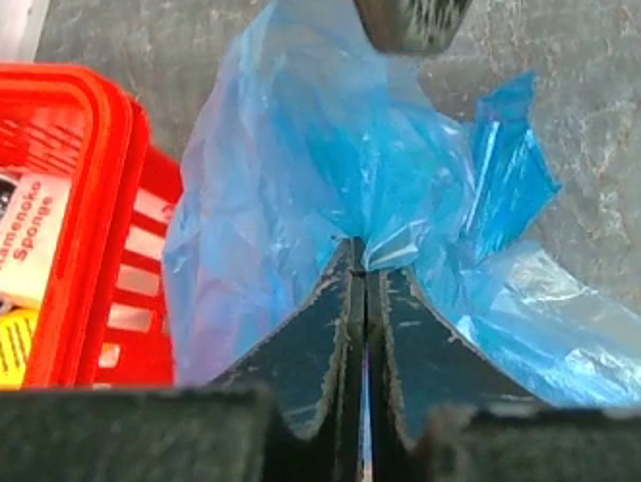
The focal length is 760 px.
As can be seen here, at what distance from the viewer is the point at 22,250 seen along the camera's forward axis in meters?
0.422

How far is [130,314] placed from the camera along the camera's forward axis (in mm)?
320

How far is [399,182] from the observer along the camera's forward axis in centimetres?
14.4

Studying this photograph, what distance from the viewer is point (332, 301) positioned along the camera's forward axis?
0.367 ft

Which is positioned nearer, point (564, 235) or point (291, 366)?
point (291, 366)

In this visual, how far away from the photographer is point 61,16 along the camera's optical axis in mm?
613

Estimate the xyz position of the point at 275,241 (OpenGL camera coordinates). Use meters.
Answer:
(-0.009, 0.000, -0.153)

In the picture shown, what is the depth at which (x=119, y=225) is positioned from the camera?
28.0 centimetres

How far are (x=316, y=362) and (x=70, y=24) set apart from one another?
587 mm

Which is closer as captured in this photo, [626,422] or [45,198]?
[626,422]

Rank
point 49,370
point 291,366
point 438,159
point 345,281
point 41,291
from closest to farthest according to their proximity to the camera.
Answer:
point 291,366
point 345,281
point 438,159
point 49,370
point 41,291

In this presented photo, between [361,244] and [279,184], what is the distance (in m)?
0.022

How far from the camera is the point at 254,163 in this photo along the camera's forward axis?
155mm

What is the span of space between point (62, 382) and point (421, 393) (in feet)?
0.702

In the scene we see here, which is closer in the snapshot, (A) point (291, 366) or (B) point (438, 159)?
(A) point (291, 366)

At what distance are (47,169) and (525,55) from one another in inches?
11.42

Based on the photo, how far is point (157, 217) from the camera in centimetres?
32.6

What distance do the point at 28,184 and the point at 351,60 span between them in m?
0.335

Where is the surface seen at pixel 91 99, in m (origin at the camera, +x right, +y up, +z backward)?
(-0.081, 0.051, -0.273)

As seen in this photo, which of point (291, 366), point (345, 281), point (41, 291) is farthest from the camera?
point (41, 291)

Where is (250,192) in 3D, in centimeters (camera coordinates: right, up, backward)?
(-1.4, 1.0, -15.6)

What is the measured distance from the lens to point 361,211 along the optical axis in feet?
0.476

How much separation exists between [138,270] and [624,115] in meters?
0.289
